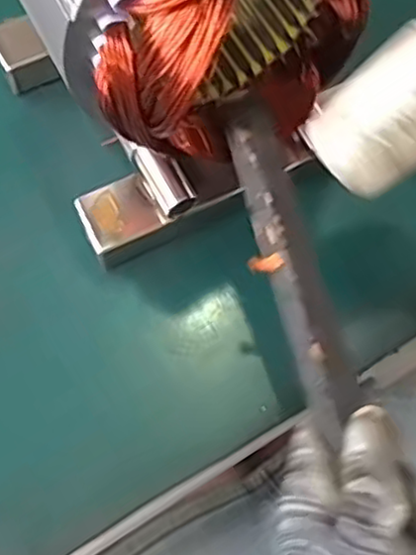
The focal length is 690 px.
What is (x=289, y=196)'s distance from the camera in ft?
1.097

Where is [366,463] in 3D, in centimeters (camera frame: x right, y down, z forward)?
(6.5, 7.6, 29.1)

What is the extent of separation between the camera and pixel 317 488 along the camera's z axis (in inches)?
11.98

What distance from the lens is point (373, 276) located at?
1.281ft

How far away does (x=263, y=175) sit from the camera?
330 mm

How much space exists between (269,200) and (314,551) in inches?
6.02

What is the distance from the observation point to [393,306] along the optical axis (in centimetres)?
39.0

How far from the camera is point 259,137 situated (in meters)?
0.336

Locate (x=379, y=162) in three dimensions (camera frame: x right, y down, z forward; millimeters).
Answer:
(76, -51, 302)

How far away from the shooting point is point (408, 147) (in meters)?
0.299

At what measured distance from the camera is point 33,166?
43.9 centimetres

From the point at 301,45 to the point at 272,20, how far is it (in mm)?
21

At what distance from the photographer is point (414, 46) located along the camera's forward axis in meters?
0.289

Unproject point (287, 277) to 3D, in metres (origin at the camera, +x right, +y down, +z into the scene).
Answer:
(0.037, 0.000, 0.323)
